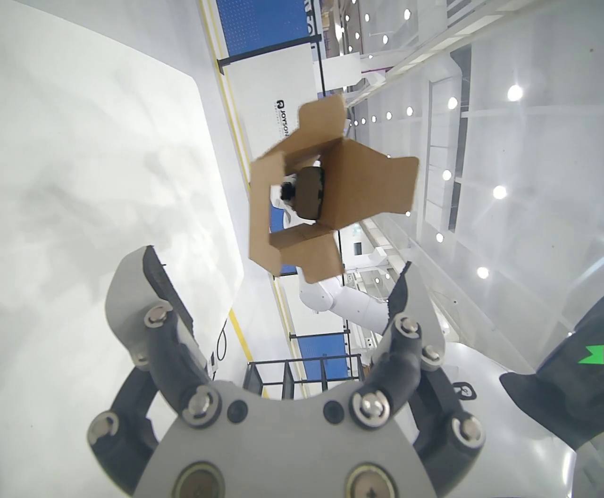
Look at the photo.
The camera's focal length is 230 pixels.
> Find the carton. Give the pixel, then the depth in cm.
(x=367, y=189), 17 cm
